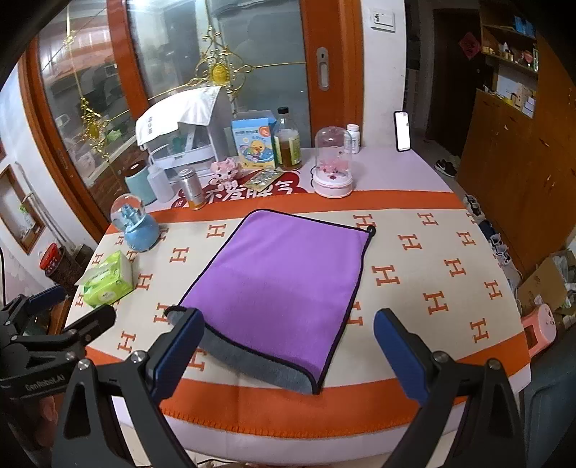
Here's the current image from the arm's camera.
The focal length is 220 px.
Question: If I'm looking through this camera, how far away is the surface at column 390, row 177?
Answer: 60.5 cm

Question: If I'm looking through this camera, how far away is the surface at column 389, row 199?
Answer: 53.5 cm

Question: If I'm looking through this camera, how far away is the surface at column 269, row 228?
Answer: 49.1 cm

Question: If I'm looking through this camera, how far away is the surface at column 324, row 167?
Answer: 51.9 cm

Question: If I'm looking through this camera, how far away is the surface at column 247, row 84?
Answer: 61.1 cm

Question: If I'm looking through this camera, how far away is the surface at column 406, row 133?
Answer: 68.1 cm

